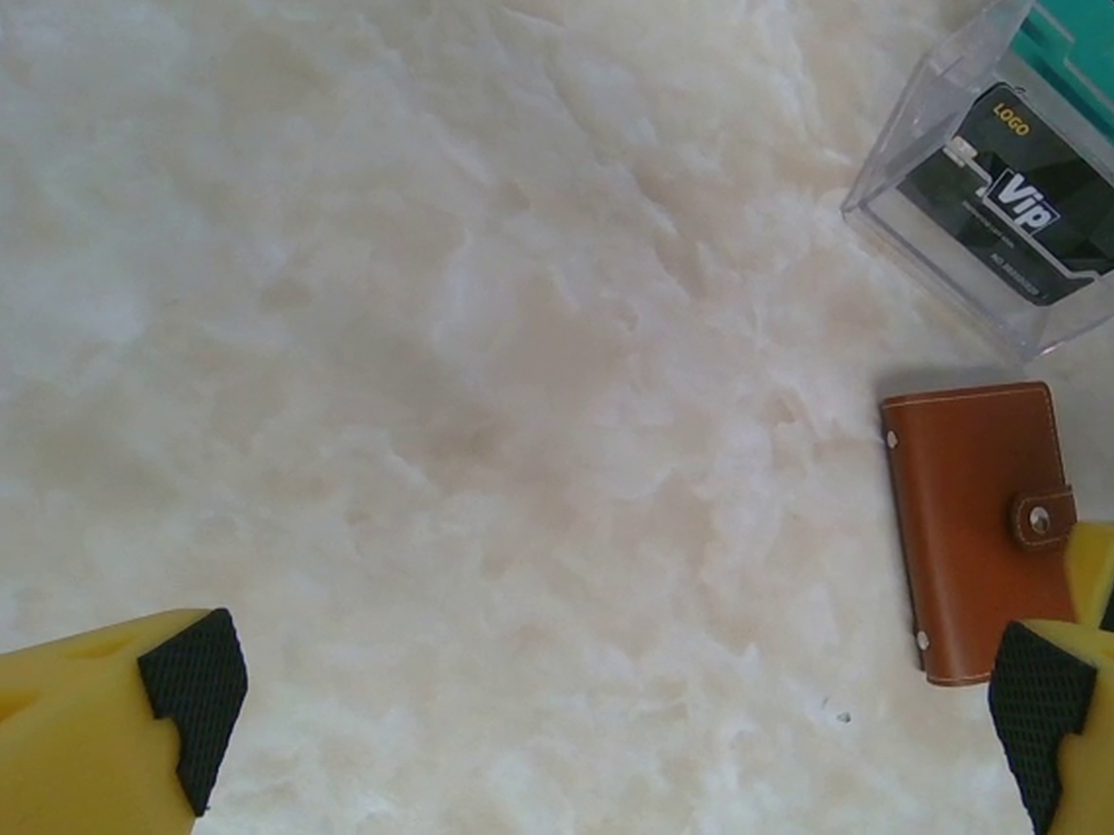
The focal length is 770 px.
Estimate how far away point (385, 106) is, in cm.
24.5
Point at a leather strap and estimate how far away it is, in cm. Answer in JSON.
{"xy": [1042, 517], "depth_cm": 28.4}
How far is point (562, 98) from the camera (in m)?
0.27
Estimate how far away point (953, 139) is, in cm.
28.4
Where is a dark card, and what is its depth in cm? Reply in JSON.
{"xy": [1007, 190], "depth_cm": 29.2}
